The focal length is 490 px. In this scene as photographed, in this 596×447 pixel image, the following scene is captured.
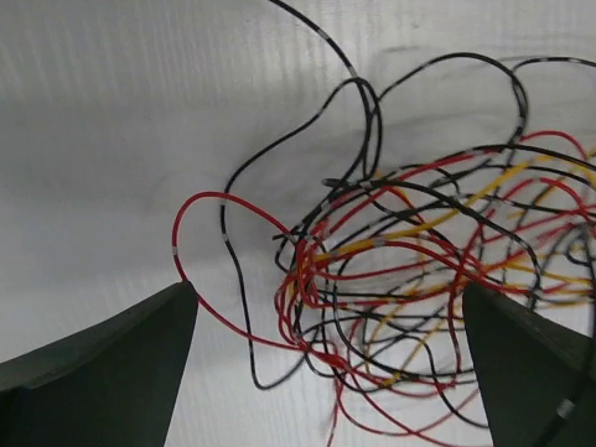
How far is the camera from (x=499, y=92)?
6.79 inches

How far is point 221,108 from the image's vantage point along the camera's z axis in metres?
0.16

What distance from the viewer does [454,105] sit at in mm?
171

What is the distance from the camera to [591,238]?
205 millimetres

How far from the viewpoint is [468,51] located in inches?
6.50

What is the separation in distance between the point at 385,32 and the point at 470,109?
0.04 metres

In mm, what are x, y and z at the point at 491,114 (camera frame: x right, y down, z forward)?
(71, -40, 175)

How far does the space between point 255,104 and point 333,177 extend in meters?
0.04

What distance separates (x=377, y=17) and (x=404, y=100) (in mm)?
29

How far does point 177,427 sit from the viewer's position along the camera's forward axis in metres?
0.20

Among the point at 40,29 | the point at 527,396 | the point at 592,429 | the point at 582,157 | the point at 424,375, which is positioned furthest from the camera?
the point at 424,375

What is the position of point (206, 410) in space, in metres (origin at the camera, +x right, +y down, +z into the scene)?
(-0.039, 0.078, 0.199)

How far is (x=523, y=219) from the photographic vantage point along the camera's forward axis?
194mm

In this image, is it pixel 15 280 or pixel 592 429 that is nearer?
pixel 592 429

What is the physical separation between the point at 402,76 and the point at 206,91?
66mm

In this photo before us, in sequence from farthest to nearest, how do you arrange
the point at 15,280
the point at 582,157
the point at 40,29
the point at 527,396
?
the point at 582,157 → the point at 15,280 → the point at 40,29 → the point at 527,396

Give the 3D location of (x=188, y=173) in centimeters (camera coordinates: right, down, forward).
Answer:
(-3.8, -1.6, 16.3)

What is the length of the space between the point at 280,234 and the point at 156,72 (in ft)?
0.22

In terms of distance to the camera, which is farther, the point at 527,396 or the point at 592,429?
the point at 527,396

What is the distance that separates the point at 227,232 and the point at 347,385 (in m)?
0.09

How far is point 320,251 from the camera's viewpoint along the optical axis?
18.1 cm

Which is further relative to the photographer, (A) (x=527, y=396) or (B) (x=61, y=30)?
(B) (x=61, y=30)

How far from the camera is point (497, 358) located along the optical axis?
0.371 ft
